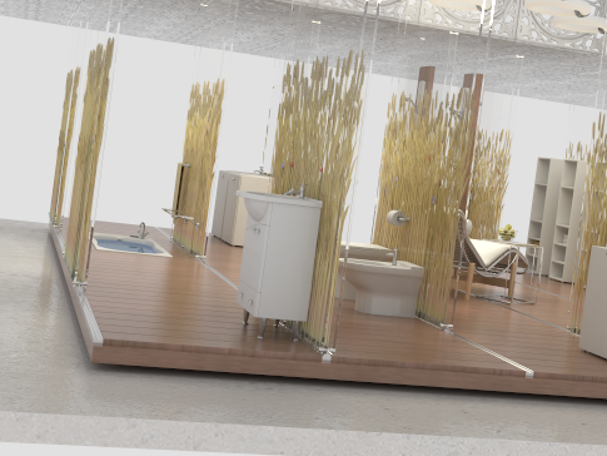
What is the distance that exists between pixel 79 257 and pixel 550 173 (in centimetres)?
747

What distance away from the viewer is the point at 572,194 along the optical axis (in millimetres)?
13456

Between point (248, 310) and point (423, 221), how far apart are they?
2.17m

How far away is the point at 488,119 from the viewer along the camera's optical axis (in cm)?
1350

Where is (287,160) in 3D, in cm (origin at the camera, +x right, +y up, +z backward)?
(-11, 45, -742)

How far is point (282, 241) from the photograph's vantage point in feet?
21.2

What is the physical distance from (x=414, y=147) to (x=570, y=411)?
2961 millimetres

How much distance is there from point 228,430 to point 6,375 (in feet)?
3.95

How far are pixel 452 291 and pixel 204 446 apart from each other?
3.19 m

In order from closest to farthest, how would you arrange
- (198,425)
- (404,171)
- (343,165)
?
(198,425)
(343,165)
(404,171)

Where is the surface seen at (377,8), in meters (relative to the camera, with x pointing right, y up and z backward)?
(0.41, 1.22, -6.09)

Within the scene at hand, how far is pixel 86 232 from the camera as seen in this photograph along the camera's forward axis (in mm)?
7641

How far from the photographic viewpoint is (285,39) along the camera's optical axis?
13.5 meters

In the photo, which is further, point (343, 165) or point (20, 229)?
point (20, 229)

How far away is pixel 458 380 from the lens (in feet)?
20.9

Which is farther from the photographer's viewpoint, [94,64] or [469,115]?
[94,64]

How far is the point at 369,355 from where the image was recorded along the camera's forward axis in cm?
640

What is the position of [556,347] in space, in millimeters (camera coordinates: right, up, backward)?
(1746, -824, -7651)

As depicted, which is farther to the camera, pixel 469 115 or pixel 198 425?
pixel 469 115

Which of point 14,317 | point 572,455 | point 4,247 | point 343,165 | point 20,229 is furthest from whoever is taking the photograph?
point 20,229

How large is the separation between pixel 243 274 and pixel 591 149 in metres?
3.18

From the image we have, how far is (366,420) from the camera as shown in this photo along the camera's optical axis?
550 cm

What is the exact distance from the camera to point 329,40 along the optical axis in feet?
22.0
